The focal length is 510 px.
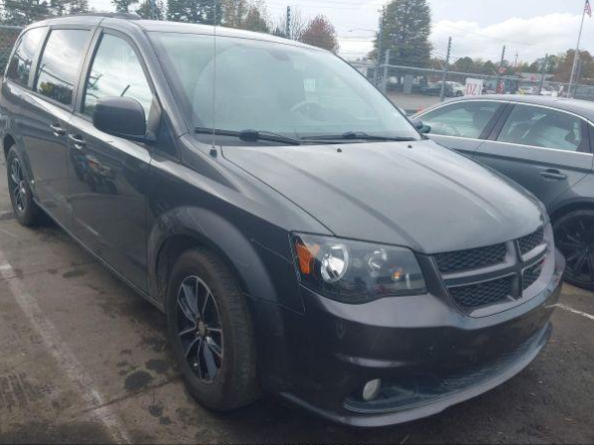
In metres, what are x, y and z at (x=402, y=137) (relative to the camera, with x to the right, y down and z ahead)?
(0.68, -0.54, 3.22)

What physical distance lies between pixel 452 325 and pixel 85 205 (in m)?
2.54

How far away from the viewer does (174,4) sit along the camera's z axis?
4767 mm

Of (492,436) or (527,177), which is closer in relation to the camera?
(492,436)

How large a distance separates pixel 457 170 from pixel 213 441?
6.08 feet

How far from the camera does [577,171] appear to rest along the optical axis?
4.43 meters

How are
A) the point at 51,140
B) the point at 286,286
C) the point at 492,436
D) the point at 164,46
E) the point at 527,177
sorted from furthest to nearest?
the point at 527,177
the point at 51,140
the point at 164,46
the point at 492,436
the point at 286,286

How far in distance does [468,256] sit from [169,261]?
150 cm

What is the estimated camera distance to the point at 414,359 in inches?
78.0

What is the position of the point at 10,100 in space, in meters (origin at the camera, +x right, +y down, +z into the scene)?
(-2.68, -1.14, 4.77)

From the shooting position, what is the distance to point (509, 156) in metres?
4.87

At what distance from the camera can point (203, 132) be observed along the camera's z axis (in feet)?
8.43

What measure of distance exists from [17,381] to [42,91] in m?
2.41

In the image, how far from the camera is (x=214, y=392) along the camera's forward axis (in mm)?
2389

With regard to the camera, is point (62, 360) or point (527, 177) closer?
point (62, 360)

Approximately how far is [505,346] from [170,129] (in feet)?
6.27

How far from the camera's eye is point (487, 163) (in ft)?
16.6

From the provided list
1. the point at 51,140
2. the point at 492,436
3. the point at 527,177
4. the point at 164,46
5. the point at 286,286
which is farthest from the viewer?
the point at 527,177

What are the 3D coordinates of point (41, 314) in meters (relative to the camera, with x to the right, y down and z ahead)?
(-1.70, 0.61, 3.41)

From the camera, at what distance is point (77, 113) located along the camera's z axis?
3480mm

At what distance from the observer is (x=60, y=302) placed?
3.57 metres

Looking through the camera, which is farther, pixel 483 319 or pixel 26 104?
pixel 26 104

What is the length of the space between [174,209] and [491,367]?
1.67m
